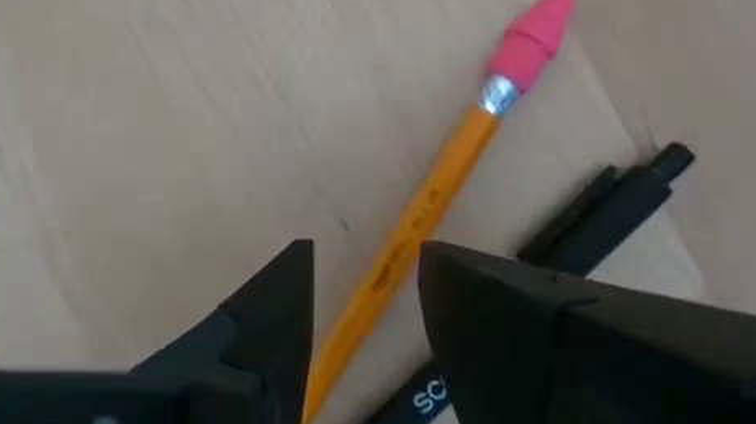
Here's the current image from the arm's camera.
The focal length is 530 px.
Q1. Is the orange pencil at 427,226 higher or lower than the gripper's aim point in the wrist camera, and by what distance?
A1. Up: 0.4 cm

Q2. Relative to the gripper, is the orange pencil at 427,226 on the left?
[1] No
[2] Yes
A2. [1]

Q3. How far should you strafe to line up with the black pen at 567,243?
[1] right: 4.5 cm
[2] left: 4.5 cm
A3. [1]

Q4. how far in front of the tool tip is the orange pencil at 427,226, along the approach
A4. 1.4 cm

